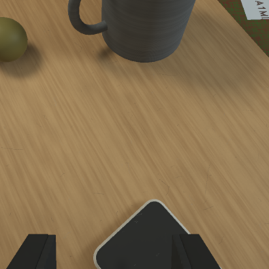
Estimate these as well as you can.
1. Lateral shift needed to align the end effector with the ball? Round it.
left by 0.10 meters
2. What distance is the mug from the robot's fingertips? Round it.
0.21 meters
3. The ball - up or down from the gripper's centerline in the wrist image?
up
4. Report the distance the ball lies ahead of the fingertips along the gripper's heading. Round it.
0.20 meters
